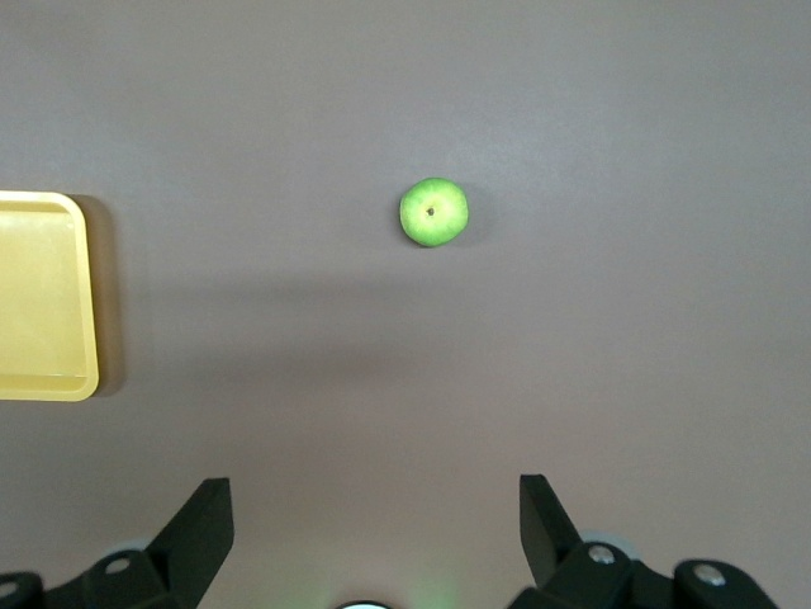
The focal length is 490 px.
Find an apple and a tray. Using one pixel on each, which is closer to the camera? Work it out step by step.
Apple: at (435, 203), depth ~ 53.5 cm
Tray: at (48, 362), depth ~ 64.3 cm
Comparison: 53.5 < 64.3
Closer: apple
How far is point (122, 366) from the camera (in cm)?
64.8
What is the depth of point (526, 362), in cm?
63.4
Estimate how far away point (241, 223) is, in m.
0.61
